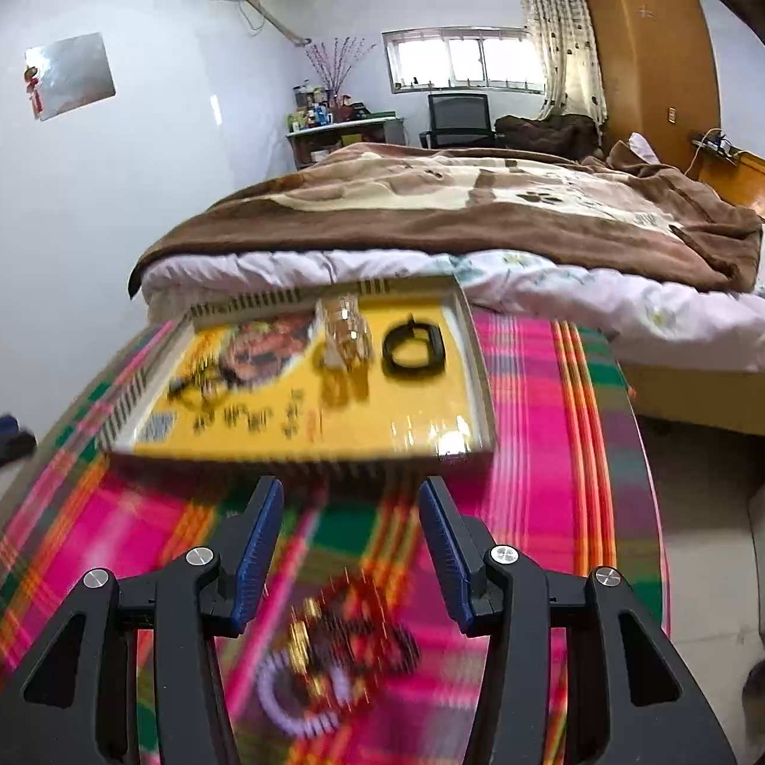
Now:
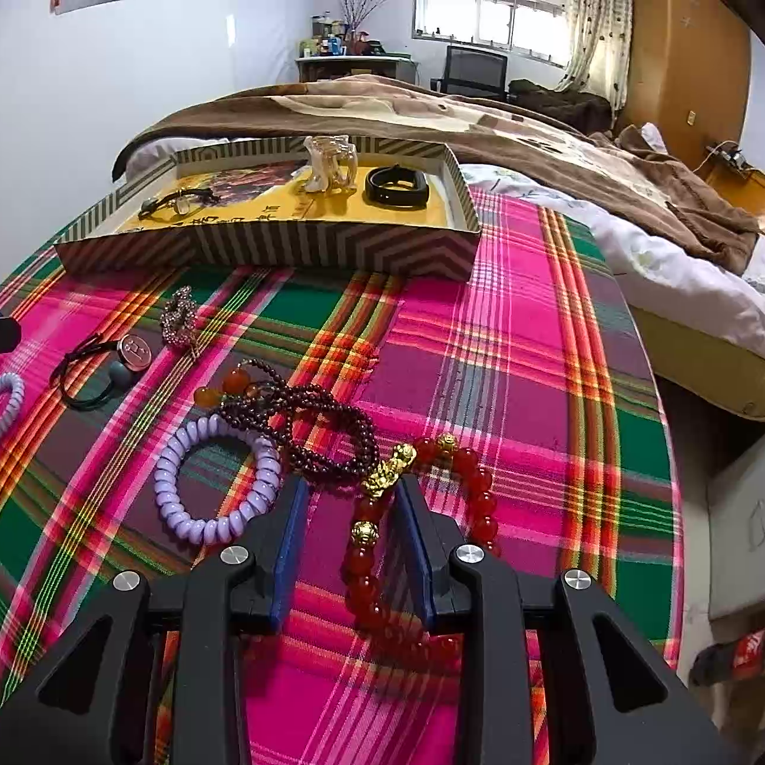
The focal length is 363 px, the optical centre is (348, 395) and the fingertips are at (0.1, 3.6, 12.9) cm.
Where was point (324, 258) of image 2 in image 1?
[356, 474]
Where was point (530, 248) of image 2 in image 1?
[548, 402]
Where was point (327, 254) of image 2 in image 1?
[358, 471]
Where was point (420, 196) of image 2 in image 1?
[437, 365]
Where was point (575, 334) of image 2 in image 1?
[587, 509]
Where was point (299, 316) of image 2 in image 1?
[343, 541]
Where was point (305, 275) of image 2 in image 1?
[341, 490]
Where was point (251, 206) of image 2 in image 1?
[277, 392]
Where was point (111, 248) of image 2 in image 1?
[156, 462]
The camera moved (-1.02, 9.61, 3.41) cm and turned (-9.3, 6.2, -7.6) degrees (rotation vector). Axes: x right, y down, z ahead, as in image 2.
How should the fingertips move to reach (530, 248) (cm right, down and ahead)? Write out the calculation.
Same point in image 1: (548, 402)
Lens distortion: too large to triangulate
Depth by eye ≈ 24.3 cm
Right of the camera ≈ 14.4 cm
Down from the camera ≈ -11.6 cm
Offset = (right, down, depth) − fingertips = (14.4, -11.6, 24.3) − (0.1, 3.6, 12.9) = (14.3, -15.2, 11.4) cm
Between the fingers? no
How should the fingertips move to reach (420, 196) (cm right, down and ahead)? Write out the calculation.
Same point in image 1: (437, 365)
Lens distortion: too large to triangulate
Depth by eye ≈ 26.2 cm
Right of the camera ≈ 5.9 cm
Down from the camera ≈ -16.4 cm
Offset = (right, down, depth) − fingertips = (5.9, -16.4, 26.2) − (0.1, 3.6, 12.9) = (5.8, -20.0, 13.3) cm
Between the fingers? no
